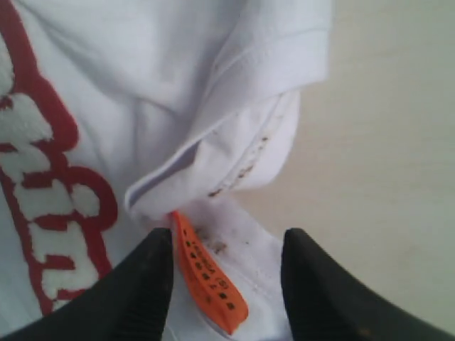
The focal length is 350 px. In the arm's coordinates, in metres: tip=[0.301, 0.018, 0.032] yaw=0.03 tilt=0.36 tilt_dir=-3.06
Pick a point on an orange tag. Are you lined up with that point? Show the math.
Orange tag: at (214, 298)
Spot straight below the gripper: (258, 192)
Gap right in the picture ≈ 0.001 m
Gap up in the picture ≈ -0.015 m
Picture right, in the arm's axes = (cos(yaw), sin(yaw)) = (cos(0.03), sin(0.03)) = (1.000, 0.030)
Picture up, in the arm's axes = (-sin(yaw), cos(yaw)) = (-0.030, 1.000)
Move = gap right * picture right + gap up * picture up = 0.001 * (1.000, 0.030) + (-0.015) * (-0.030, 1.000) = (0.001, -0.015) m
New position = tip + move = (0.301, 0.018) + (0.001, -0.015) = (0.302, 0.003) m
Distance to move = sqrt(0.001^2 + (-0.015)^2) = 0.015 m
Lined up (within 0.02 m)? 0.015 < 0.02, so yes
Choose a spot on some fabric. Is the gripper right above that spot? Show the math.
Fabric: at (144, 108)
Spot straight below the gripper: (258, 192)
Gap right in the picture ≈ -0.049 m
Gap up in the picture ≈ 0.036 m
Picture right, in the arm's axes = (cos(yaw), sin(yaw)) = (cos(0.03), sin(0.03)) = (1.000, 0.030)
Picture up, in the arm's axes = (-sin(yaw), cos(yaw)) = (-0.030, 1.000)
Move = gap right * picture right + gap up * picture up = -0.049 * (1.000, 0.030) + 0.036 * (-0.030, 1.000) = (-0.050, 0.035) m
New position = tip + move = (0.301, 0.018) + (-0.050, 0.035) = (0.251, 0.053) m
Distance to move = sqrt((-0.050)^2 + 0.035^2) = 0.061 m
Lined up (within 0.02 m)? 0.061 >= 0.02, so no
